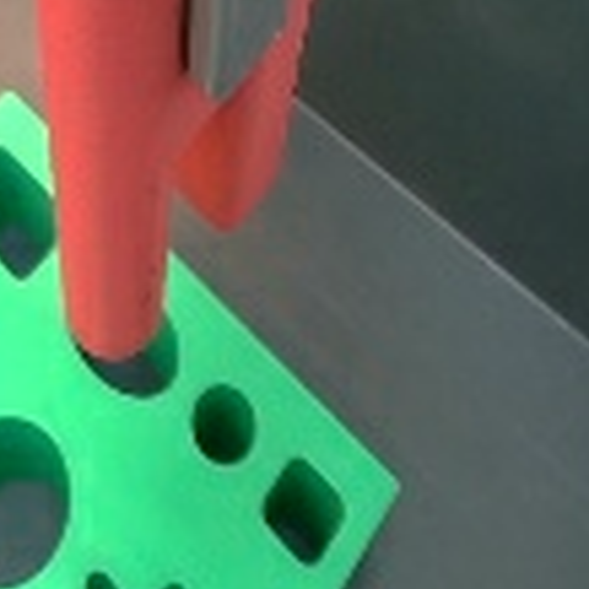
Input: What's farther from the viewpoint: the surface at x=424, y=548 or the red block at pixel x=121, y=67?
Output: The surface at x=424, y=548
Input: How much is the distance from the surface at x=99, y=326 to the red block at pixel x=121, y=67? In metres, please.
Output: About 0.061 m
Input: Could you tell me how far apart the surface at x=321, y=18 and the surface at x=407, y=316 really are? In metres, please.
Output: About 0.126 m
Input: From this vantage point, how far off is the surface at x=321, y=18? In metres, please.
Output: About 0.459 m
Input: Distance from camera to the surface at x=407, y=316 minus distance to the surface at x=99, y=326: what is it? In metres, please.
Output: About 0.273 m
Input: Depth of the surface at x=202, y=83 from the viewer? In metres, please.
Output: About 0.131 m
